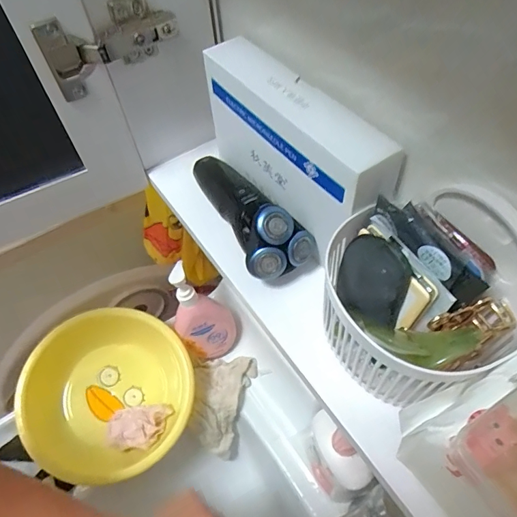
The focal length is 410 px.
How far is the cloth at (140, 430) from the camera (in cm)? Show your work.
Edge pixels: (107, 429), (165, 426)
Real size ~ 8.3 cm
Apparent size = sqrt((165 - 107)**2 + (429 - 426)**2) = 58 px
Distance from the camera = focal length * real size / apparent size = 410 * 8.3 / 58 = 58.7 cm
